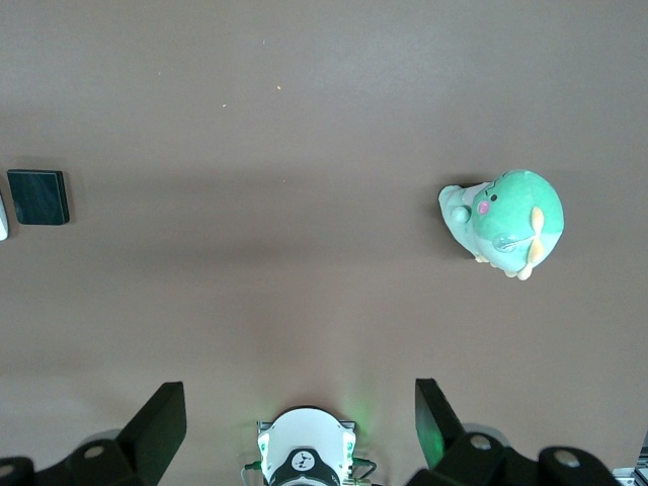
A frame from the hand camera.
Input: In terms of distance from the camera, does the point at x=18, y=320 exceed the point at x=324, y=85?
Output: yes
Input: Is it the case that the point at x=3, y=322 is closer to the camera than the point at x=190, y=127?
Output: no
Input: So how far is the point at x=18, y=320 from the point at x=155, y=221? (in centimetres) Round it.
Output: 32 centimetres
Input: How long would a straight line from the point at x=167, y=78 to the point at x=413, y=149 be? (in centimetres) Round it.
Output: 37 centimetres
